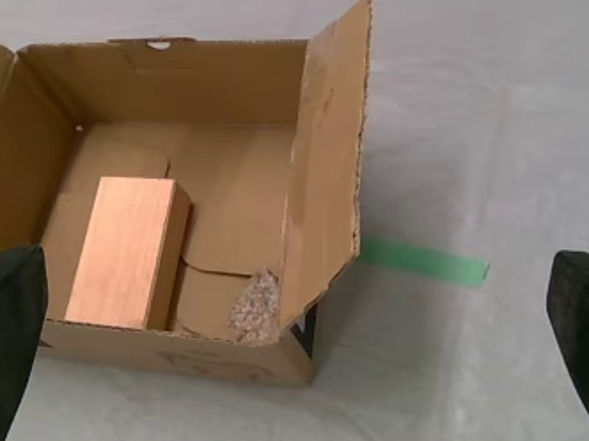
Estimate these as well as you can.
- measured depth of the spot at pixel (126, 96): 52.7 cm.
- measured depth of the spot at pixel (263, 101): 50.7 cm.
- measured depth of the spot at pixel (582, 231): 46.7 cm.
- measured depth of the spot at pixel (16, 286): 9.4 cm.
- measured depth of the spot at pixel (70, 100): 54.2 cm.
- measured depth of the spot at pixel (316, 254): 33.5 cm.
